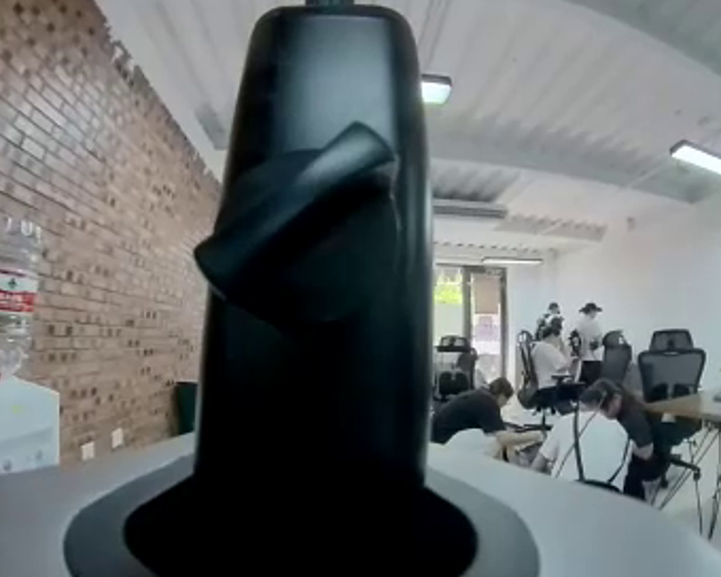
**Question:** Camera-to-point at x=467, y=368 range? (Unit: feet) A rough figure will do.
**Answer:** It's 10 ft away.

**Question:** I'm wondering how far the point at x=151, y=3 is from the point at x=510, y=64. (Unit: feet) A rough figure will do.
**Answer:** That's roughly 7 ft.

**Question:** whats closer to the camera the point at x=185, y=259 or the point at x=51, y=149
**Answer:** The point at x=51, y=149.

